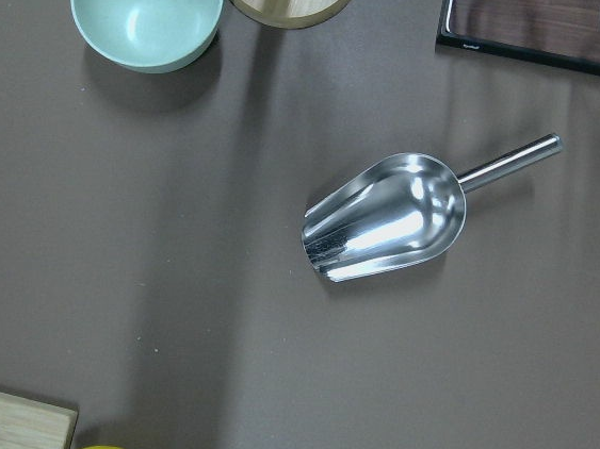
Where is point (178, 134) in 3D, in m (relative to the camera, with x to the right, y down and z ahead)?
(-0.117, -0.087, 0.478)

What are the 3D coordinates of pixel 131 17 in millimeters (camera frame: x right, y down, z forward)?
(-165, -203, 486)

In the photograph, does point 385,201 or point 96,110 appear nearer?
point 385,201

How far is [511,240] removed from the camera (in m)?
0.469

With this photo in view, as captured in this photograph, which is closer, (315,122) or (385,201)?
(385,201)

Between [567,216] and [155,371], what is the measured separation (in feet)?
1.361

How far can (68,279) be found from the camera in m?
0.458

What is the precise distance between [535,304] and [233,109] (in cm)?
34.2

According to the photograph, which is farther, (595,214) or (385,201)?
(595,214)

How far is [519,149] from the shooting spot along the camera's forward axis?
0.426 meters

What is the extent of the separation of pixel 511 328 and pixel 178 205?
333 mm

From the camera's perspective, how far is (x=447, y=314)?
459mm

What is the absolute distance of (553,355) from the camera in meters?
0.456

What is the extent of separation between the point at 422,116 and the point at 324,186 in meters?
0.119

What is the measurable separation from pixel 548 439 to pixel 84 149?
51.1 cm

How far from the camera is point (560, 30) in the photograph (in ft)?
1.592

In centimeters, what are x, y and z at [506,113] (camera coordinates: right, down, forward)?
(20.2, -10.9, 48.5)

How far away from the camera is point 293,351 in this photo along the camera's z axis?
453 mm

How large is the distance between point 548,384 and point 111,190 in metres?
0.447

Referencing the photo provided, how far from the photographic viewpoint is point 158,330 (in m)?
0.453

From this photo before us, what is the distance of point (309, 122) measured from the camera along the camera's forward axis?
0.481 m
